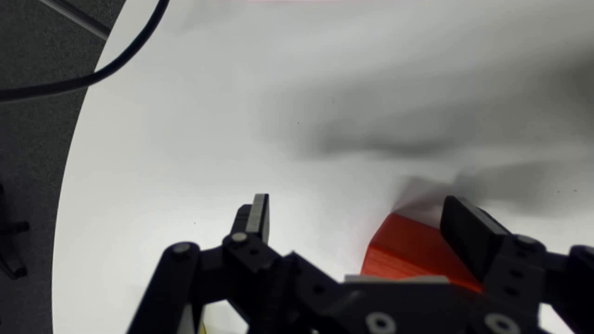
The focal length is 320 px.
**am i right that the red cube at (409, 245) is further from camera than pixel (306, 186)
(A) No
(B) Yes**
(A)

**how far away is pixel (520, 54) from the camera in this shot
(A) 498 millimeters
(B) 147 millimeters
(C) 270 millimeters
(D) 80 millimeters**
(B)

**What's the camera's distance to pixel (407, 95)?
(A) 172 millimeters
(B) 57 millimeters
(C) 299 millimeters
(D) 99 millimeters**
(A)

**Estimate depth: pixel (100, 39).
(A) 1418 millimeters
(B) 2029 millimeters
(C) 2903 millimeters**
(A)

**How far do you reckon the red cube at (409, 245) is from pixel (520, 54)?
(A) 103 millimeters
(B) 50 millimeters**
(A)

**the camera and pixel (315, 95) more than 400 millimeters apart?
(A) No
(B) Yes**
(A)

**Compute the norm of the vector from pixel (306, 186) to pixel (100, 39).
(A) 759 millimeters
(B) 1596 millimeters**
(B)

**Calculate the distance from pixel (195, 148) to pixel (315, 95).
(A) 29 millimeters
(B) 15 millimeters
(C) 109 millimeters
(D) 57 millimeters**
(C)

